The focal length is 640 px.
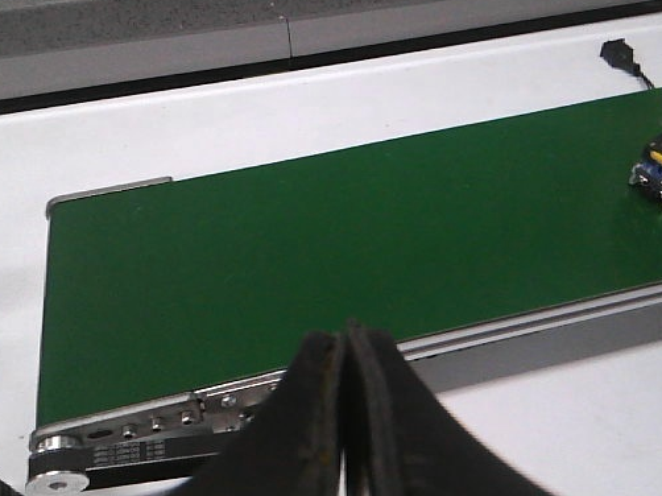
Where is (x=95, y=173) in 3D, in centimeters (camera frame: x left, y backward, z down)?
(18.8, -52.1, -6.0)

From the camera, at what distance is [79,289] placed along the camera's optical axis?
369 mm

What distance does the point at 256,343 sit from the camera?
13.50 inches

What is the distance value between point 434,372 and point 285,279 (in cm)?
11.1

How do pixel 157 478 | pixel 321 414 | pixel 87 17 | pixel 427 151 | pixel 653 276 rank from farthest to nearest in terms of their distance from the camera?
1. pixel 87 17
2. pixel 427 151
3. pixel 653 276
4. pixel 157 478
5. pixel 321 414

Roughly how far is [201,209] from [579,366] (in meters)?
0.25

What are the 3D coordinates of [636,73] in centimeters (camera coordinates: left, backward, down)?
(-26.8, -56.2, -15.3)

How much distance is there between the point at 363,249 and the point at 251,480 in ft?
1.02

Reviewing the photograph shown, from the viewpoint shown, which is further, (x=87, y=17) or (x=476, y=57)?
(x=476, y=57)

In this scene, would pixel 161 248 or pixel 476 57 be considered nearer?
pixel 161 248

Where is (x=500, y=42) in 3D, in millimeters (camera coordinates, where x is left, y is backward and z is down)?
(-160, -603, -193)

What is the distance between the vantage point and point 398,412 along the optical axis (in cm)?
8.6

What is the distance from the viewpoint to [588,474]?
360mm

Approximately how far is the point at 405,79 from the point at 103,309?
343 millimetres

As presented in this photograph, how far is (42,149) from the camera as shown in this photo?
540mm

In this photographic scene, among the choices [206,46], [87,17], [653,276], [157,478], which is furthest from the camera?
[206,46]

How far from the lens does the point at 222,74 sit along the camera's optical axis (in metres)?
0.59

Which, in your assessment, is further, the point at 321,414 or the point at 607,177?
the point at 607,177

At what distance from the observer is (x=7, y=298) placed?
450 millimetres

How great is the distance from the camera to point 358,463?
105 mm

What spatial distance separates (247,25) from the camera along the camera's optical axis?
0.55m

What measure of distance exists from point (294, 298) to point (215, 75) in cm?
30.7

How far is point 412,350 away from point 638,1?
1.542 feet
